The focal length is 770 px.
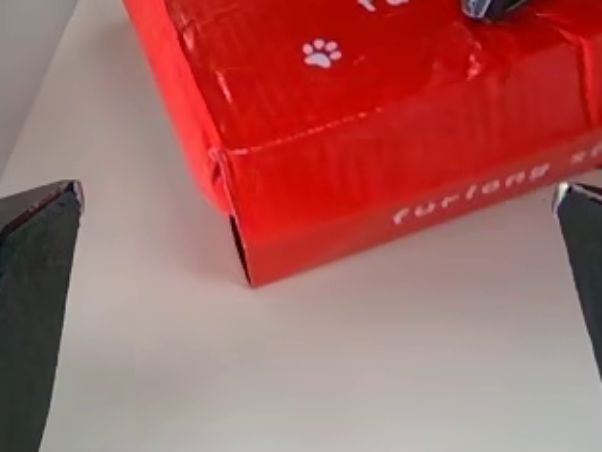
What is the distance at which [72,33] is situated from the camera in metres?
0.312

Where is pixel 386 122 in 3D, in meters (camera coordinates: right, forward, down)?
(0.022, 0.194, -0.026)

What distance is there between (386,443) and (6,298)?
0.555 ft

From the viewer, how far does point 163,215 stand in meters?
0.265

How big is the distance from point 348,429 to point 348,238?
0.056 metres

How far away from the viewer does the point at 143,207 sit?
267mm

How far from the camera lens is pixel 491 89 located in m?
0.197

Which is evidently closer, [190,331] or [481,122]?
[481,122]

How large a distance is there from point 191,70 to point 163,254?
78 mm

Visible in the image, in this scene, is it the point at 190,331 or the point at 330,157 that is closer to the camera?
the point at 330,157

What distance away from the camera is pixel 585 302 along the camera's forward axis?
101 mm

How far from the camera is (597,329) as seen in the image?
98 millimetres

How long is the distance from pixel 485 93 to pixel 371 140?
0.032 m

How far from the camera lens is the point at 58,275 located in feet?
0.306

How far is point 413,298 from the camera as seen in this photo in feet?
0.803

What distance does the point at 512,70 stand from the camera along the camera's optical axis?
0.640 feet

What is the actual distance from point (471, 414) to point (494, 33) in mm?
108

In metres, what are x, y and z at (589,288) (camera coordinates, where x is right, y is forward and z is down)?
(0.037, 0.100, 0.008)

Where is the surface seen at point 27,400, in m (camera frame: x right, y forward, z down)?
(-0.029, 0.080, 0.018)

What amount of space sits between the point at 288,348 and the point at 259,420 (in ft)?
0.077

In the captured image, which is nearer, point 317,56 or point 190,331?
point 317,56
